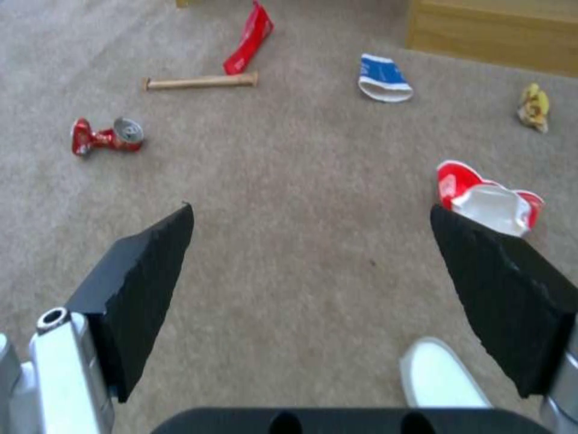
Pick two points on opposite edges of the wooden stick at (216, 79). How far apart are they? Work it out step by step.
True size ≈ 26.8 cm
Opposite edges: (142, 83), (257, 78)
Apparent size = √((257 − 142)² + (83 − 78)²) = 115 px
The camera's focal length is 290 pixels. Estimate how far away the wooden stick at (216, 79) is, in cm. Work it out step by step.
Distance = focal length × true size ÷ apparent size = 290 × 26.8 ÷ 115 = 67.6 cm
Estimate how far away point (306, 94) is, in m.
0.646
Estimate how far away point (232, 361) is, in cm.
36.0
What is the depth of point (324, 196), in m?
0.494
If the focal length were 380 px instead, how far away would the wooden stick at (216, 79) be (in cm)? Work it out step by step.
Distance = focal length × true size ÷ apparent size = 380 × 26.8 ÷ 115 = 88.6 cm
